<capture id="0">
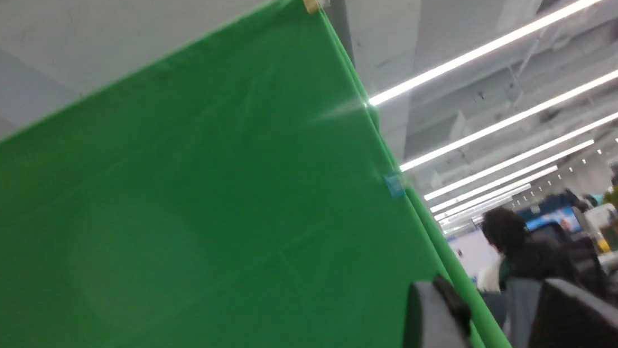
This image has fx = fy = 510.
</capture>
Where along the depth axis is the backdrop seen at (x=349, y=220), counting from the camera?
About 27in.

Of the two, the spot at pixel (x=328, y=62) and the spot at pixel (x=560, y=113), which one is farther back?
The spot at pixel (x=560, y=113).

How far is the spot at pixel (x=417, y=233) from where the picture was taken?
About 26in.

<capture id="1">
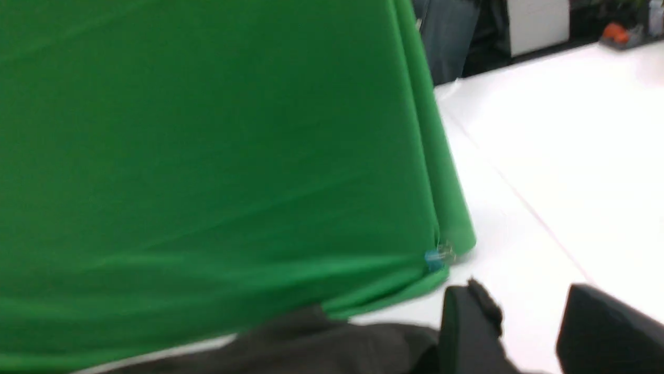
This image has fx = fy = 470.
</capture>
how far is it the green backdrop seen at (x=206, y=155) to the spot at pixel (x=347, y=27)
About 8in.

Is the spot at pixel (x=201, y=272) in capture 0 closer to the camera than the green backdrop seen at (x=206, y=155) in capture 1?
Nope.

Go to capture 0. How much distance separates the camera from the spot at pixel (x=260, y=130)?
About 28in.

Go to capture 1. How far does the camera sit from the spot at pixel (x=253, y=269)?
About 25in.

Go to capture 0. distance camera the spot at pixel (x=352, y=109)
About 28in.

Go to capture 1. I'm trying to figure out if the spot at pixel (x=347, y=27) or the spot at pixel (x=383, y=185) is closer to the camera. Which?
The spot at pixel (x=347, y=27).

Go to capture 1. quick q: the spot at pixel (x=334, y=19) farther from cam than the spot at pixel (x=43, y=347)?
Nope.

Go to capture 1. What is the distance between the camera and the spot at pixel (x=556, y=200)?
About 29in.

